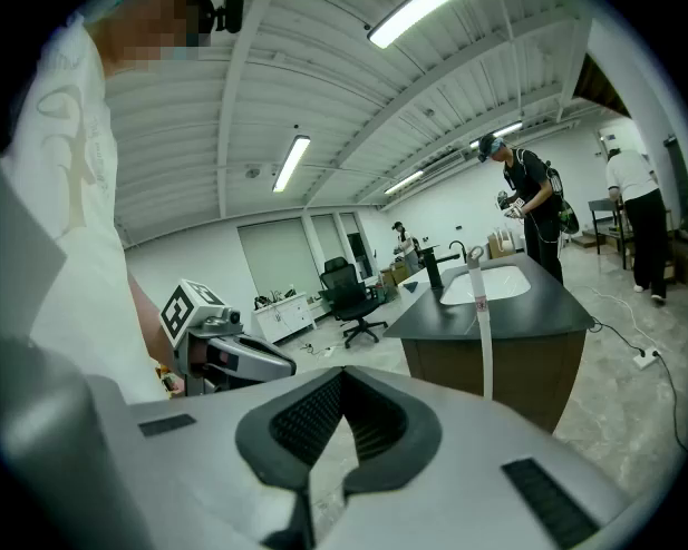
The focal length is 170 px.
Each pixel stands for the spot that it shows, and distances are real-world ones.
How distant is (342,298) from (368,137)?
2399mm

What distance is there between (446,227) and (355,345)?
4217mm

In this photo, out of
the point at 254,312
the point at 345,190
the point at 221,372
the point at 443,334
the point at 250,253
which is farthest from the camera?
the point at 345,190

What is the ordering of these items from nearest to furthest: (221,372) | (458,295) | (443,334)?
(221,372) → (443,334) → (458,295)

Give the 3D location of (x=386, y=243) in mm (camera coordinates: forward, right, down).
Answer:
(5071, 1299, -981)

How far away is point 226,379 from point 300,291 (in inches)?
138.79

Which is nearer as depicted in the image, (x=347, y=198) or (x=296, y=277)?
(x=296, y=277)

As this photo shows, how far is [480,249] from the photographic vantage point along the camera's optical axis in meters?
0.248

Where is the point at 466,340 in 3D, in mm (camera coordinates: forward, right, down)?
(288, 253, 133)

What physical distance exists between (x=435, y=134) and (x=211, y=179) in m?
3.952

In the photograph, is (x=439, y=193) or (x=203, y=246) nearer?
(x=203, y=246)

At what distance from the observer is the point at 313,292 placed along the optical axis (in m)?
3.763

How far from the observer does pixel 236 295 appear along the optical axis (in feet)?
9.168

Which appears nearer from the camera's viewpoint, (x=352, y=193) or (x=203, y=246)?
(x=203, y=246)

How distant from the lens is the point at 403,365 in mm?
1317

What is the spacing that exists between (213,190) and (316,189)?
1.939 metres

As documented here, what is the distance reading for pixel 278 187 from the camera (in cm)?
241.8

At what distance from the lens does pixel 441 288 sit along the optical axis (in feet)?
2.107

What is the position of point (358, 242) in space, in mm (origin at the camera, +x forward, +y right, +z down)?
(4777, 412, -942)

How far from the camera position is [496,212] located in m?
3.146

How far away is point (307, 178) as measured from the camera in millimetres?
3007

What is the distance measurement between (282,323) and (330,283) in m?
1.257

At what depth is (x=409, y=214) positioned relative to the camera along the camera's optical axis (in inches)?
194.43
